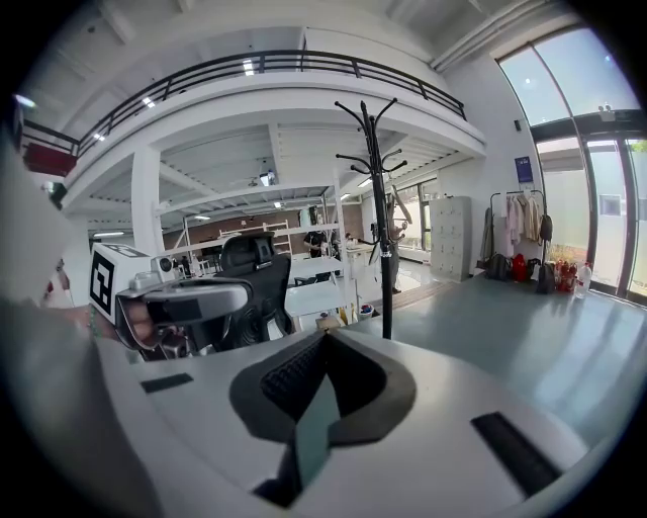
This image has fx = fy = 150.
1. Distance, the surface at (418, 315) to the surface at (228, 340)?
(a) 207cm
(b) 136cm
a
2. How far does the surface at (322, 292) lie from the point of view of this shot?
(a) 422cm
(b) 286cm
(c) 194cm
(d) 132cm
c
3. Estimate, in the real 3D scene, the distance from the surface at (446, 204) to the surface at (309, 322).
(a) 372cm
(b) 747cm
a
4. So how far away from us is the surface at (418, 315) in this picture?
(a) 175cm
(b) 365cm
a
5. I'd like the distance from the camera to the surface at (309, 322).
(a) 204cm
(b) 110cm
a
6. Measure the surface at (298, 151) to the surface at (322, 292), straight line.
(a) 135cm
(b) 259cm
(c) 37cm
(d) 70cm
b
